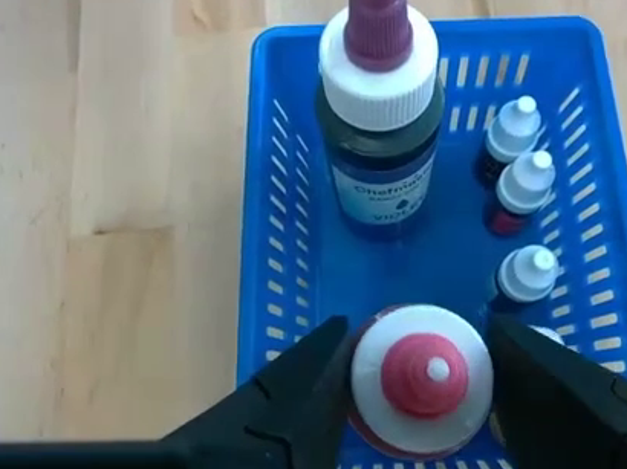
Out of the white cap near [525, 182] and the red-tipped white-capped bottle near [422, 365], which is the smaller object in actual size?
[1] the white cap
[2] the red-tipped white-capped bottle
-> 1
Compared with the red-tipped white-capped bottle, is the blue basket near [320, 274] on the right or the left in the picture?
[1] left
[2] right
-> 1
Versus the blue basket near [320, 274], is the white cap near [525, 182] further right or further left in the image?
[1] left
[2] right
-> 2
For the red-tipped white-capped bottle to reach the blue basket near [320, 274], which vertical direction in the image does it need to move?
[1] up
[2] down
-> 1
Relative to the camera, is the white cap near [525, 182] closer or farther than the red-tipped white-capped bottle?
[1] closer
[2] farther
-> 2
